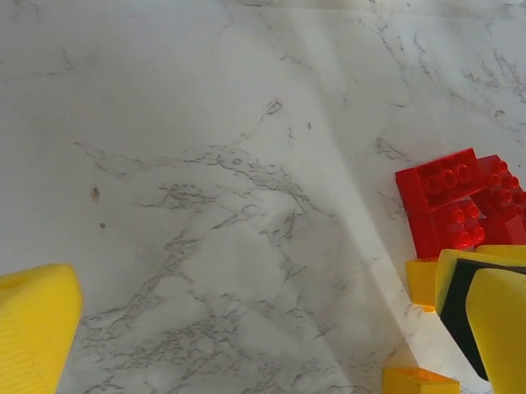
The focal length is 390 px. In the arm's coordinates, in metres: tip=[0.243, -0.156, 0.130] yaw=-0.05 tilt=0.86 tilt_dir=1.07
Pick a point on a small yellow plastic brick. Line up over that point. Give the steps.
Small yellow plastic brick: at (413, 385)
Where the gripper would land: (170, 269)
Offset right in the image ≈ 0.136 m
Offset up in the image ≈ -0.064 m
Image right, in the arm's axes = (cos(yaw), sin(yaw)) = (cos(-0.05), sin(-0.05)) = (0.999, -0.050)
Image up, in the arm's axes = (-sin(yaw), cos(yaw)) = (0.050, 0.999)
Move = offset right * image right + offset up * image up = 0.136 * (0.999, -0.050) + (-0.064) * (0.050, 0.999) = (0.133, -0.071) m
Goal = tip + move = (0.243, -0.156) + (0.133, -0.071) = (0.376, -0.227) m
Distance to move = sqrt(0.133^2 + (-0.071)^2) = 0.151 m
Lined up before moving (within 0.02 m)? 0.151 >= 0.02, so no
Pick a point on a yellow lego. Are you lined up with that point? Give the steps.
Yellow lego: at (421, 271)
Where the gripper would land: (170, 269)
Offset right in the image ≈ 0.161 m
Offset up in the image ≈ -0.001 m
Image right, in the arm's axes = (cos(yaw), sin(yaw)) = (cos(-0.05), sin(-0.05)) = (0.999, -0.050)
Image up, in the arm's axes = (-sin(yaw), cos(yaw)) = (0.050, 0.999)
Move = offset right * image right + offset up * image up = 0.161 * (0.999, -0.050) + (-0.001) * (0.050, 0.999) = (0.161, -0.009) m
Goal = tip + move = (0.243, -0.156) + (0.161, -0.009) = (0.404, -0.165) m
Distance to move = sqrt(0.161^2 + (-0.009)^2) = 0.161 m
Lined up (within 0.02 m)? 0.161 >= 0.02, so no
